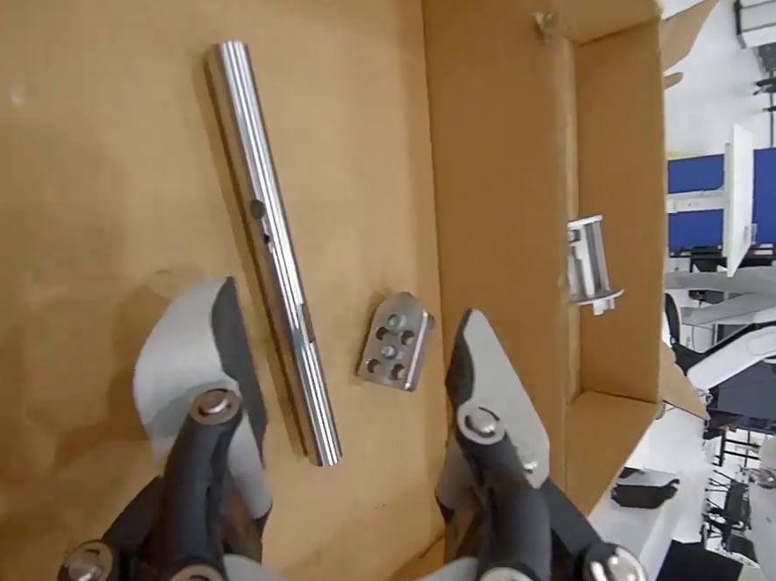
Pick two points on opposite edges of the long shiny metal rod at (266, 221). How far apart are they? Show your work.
Physical span ≈ 15.2 cm
Endpoints: (224, 42), (323, 464)
Apparent span = sqrt((323 - 224)^2 + (464 - 42)^2) = 433 px
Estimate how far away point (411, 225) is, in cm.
21.1
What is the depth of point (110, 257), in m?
0.12
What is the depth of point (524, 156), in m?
0.19
